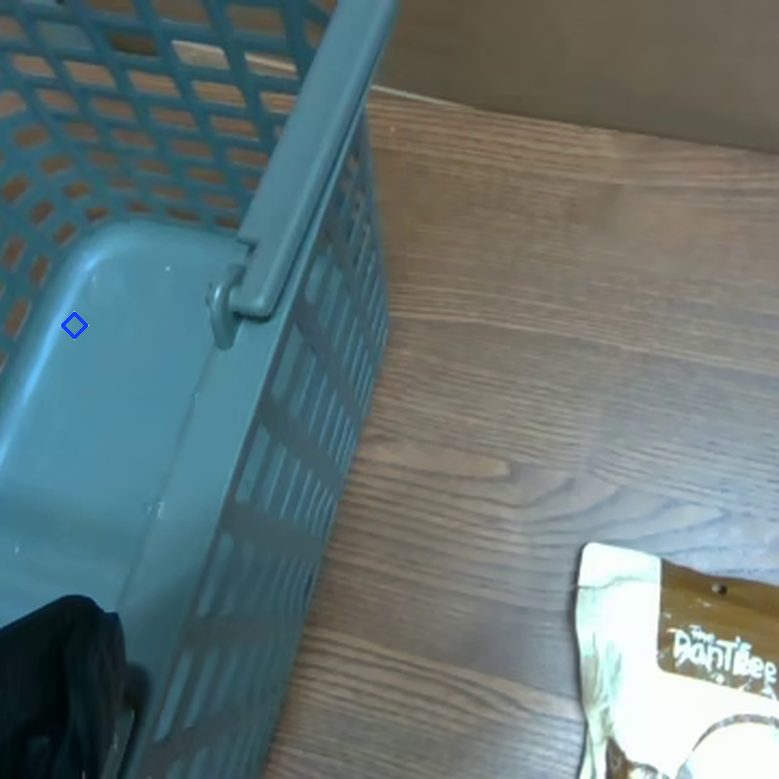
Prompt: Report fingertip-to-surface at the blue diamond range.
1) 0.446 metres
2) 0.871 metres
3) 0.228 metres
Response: 1)

